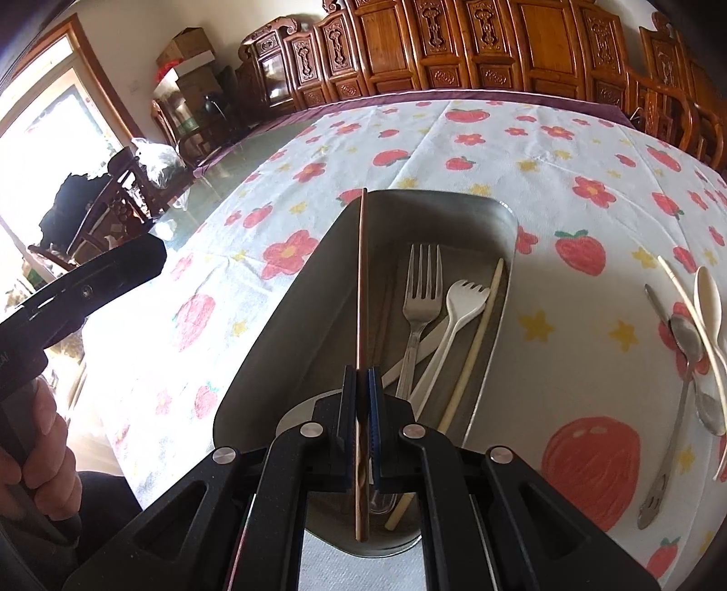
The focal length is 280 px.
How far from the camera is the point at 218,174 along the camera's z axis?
605 mm

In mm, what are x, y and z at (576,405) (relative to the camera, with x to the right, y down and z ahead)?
(127, 58, 122)

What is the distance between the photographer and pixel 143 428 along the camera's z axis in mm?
211

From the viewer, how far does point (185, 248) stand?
39.6cm

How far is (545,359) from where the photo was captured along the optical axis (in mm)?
145

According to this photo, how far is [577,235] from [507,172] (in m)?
0.12

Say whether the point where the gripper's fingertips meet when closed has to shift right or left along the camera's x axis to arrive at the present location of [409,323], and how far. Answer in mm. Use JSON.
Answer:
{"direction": "right", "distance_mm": 31}

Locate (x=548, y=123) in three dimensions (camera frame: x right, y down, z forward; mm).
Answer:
(303, -297, 304)

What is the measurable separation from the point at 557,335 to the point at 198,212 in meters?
0.60

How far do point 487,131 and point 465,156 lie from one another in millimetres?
94

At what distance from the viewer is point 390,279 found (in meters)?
0.21

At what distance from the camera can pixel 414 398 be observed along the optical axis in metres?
0.15

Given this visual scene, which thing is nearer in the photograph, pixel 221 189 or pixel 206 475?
pixel 206 475

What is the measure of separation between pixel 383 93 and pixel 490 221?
48.96 inches

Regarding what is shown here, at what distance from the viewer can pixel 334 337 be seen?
203 millimetres

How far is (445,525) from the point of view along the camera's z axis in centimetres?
4.4

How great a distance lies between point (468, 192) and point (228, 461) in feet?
0.94

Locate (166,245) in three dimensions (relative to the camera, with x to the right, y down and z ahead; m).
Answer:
(-0.390, -0.122, 0.451)

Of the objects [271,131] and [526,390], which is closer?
[526,390]

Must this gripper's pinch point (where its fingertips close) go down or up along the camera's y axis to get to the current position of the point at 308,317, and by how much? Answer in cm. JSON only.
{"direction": "up", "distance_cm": 2.9}

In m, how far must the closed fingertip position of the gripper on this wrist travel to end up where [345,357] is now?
0.06

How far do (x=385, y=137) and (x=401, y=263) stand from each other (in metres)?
0.29

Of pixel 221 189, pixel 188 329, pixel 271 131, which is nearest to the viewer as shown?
pixel 188 329

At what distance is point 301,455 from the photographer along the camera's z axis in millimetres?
69

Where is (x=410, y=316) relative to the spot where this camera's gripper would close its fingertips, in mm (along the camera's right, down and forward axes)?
(32, -30, 59)

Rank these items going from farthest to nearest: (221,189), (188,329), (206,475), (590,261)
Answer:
(221,189), (188,329), (590,261), (206,475)

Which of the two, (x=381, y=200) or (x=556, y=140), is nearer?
(x=381, y=200)
